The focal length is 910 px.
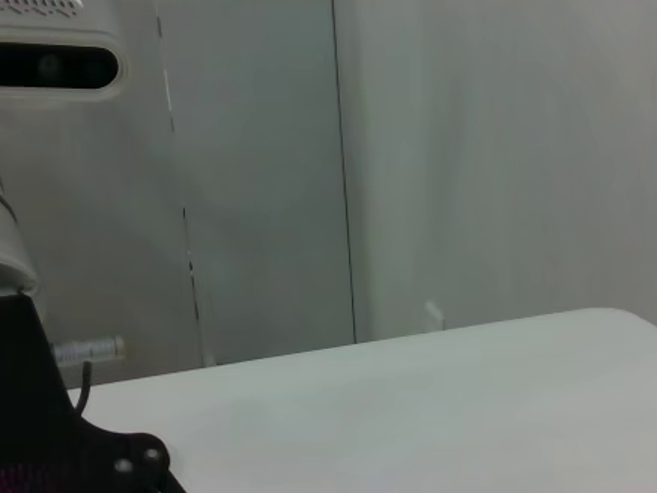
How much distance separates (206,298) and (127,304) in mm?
169

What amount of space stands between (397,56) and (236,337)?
0.79m

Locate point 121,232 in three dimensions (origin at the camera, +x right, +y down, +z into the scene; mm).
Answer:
(-432, -29, 1912)

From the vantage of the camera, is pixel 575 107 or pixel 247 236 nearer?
pixel 575 107

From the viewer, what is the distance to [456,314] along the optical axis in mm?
1475

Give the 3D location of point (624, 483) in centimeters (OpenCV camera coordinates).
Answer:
(16.8, 13.5, 51.4)

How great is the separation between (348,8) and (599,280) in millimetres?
928

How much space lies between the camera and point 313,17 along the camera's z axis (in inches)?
73.56

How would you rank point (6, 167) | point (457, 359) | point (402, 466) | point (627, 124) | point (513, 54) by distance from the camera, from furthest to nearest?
point (6, 167)
point (513, 54)
point (627, 124)
point (457, 359)
point (402, 466)

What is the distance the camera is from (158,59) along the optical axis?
5.996 ft

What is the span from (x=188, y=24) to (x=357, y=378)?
1.32 m

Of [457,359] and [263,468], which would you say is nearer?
[263,468]

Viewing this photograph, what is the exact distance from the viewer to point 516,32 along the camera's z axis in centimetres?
115.8

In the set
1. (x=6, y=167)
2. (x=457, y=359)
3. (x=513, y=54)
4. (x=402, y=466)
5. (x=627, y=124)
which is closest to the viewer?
(x=402, y=466)

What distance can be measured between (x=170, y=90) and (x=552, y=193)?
970mm

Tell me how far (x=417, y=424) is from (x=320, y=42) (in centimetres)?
140.4

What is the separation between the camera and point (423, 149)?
4.938ft

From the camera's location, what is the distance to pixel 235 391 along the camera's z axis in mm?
645

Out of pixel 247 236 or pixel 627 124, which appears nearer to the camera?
pixel 627 124

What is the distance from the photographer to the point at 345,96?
1883 millimetres

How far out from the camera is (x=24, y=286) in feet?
1.05

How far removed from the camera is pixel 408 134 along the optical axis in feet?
5.13

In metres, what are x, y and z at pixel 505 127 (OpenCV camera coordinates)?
(0.237, -0.160, 1.218)
